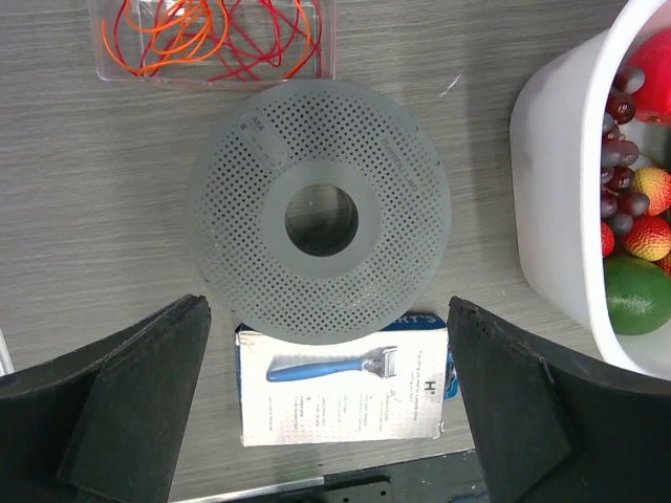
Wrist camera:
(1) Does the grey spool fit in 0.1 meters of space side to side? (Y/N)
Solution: N
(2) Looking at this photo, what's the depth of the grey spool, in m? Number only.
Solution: 0.297
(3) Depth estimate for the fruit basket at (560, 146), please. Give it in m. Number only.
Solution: 0.280
